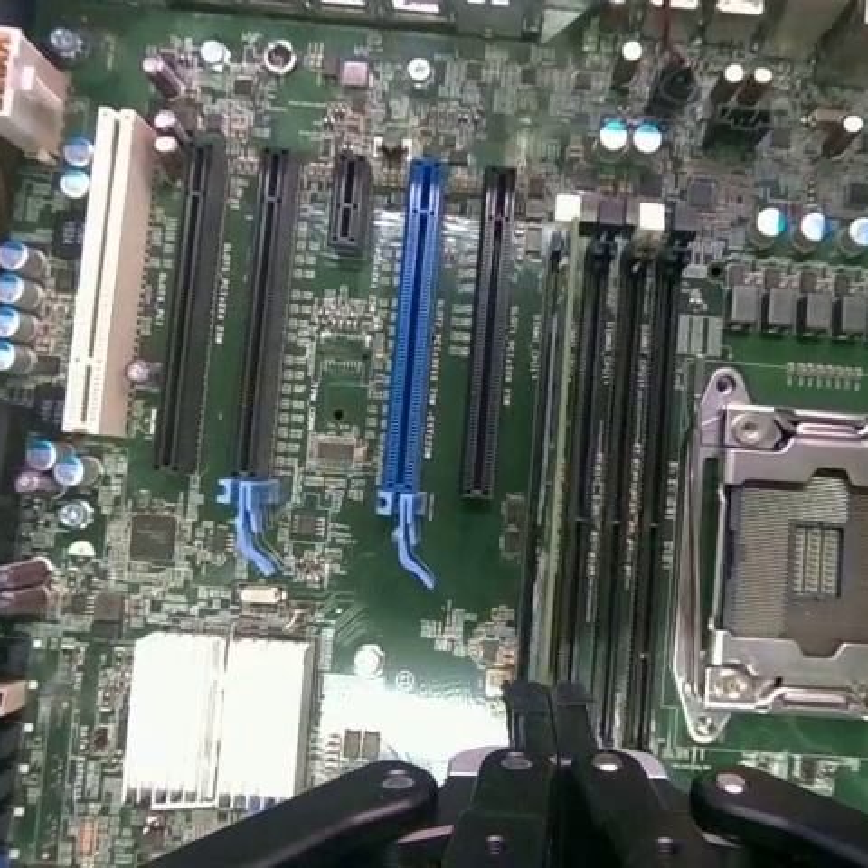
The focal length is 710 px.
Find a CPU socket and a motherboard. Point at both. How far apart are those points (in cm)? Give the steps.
CPU socket: at (821, 604), depth ≈ 19.5 cm
Motherboard: at (615, 348), depth ≈ 19.8 cm
Difference in the image plane ≈ 9.1 cm
Depth difference = 19.8 − 19.5 = 0.3 cm
Straight-line distance = √(difference in the image plane² + depth difference²) = √(9.1² + 0.3²) = 9.1 cm
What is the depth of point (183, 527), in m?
0.194
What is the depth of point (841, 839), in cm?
8.1
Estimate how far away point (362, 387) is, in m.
0.197
